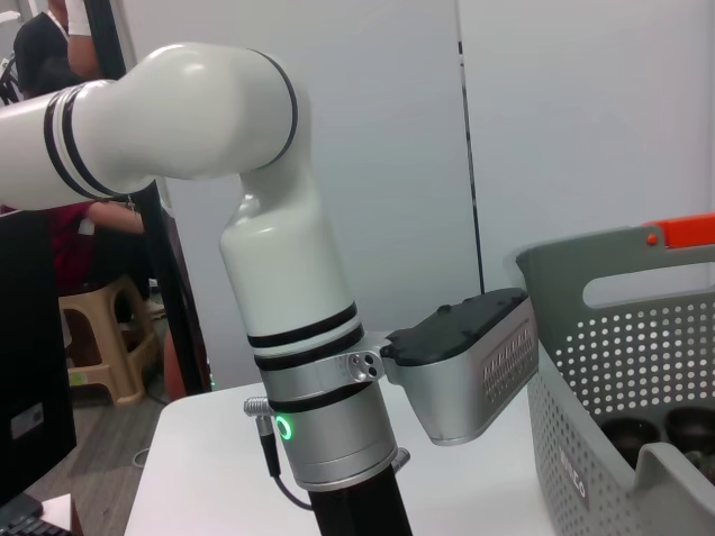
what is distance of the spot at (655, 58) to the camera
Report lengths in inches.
31.1 in.
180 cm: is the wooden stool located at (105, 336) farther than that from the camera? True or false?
True.
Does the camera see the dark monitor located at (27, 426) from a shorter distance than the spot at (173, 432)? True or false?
False.
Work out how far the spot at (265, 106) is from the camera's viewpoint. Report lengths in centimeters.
32.5 cm.
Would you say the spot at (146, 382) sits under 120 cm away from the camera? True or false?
False.
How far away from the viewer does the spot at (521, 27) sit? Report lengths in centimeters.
80.4 cm.
